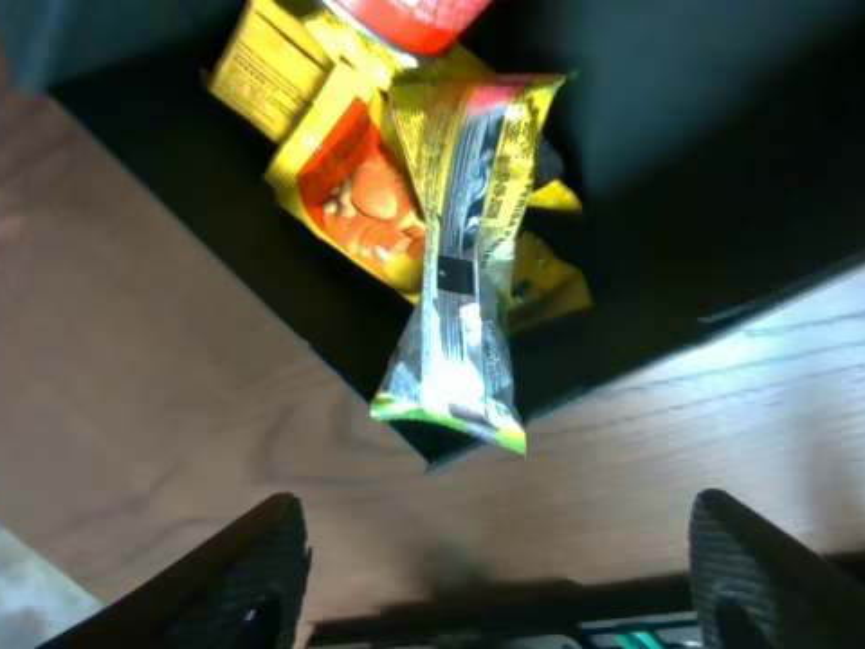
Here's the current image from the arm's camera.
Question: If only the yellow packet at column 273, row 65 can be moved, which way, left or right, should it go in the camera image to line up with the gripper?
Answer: right

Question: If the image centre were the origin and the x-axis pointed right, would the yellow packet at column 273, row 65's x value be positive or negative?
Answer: negative

